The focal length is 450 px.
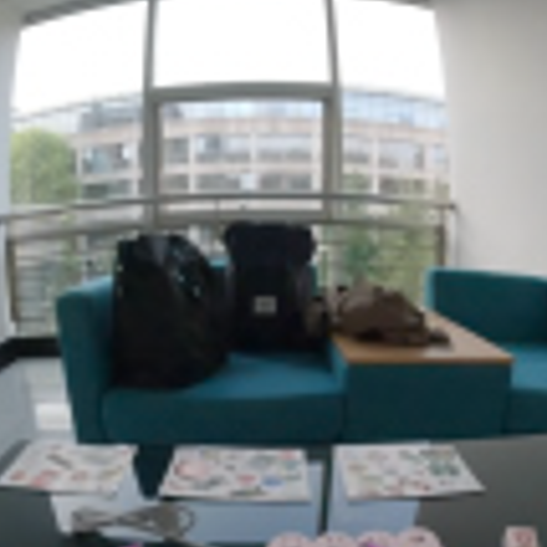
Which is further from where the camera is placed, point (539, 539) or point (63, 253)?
point (63, 253)

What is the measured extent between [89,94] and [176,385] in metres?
2.963

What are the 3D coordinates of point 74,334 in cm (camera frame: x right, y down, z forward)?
(-48.3, 13.2, 100.8)

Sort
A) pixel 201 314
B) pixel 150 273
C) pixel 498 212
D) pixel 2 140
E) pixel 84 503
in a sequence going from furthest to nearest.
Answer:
1. pixel 2 140
2. pixel 498 212
3. pixel 201 314
4. pixel 150 273
5. pixel 84 503

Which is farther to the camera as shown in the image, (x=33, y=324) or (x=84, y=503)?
(x=33, y=324)

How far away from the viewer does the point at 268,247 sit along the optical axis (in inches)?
59.62

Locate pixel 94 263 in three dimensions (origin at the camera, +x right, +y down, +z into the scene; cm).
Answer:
(-133.2, -12.2, 319.6)

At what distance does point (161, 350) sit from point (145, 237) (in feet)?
0.907

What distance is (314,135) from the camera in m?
3.224

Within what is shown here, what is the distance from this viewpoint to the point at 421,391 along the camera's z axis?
102.3 centimetres

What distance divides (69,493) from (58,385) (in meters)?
2.152

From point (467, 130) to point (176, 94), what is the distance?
2.071 meters

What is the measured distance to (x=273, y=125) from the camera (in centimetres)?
321.8

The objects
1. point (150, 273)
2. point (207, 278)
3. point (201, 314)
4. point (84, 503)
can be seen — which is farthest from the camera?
point (207, 278)

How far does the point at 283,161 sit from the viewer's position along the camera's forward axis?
3.240m

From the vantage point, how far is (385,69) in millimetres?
3126

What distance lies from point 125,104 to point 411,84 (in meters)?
2.156

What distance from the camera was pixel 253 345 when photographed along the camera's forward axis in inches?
56.83

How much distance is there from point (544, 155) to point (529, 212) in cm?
33.1

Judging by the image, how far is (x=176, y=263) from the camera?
49.31 inches

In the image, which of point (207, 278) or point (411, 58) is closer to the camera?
point (207, 278)

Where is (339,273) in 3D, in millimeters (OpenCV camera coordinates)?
(479, -12, 3224)

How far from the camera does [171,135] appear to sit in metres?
3.223
